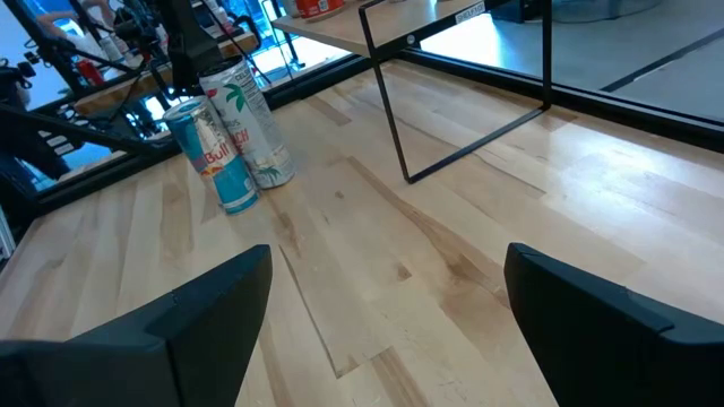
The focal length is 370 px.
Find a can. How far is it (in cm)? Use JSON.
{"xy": [192, 119], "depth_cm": 39.2}
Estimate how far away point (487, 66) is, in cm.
54.2
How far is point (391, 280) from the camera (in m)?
0.302
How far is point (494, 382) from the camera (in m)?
0.219
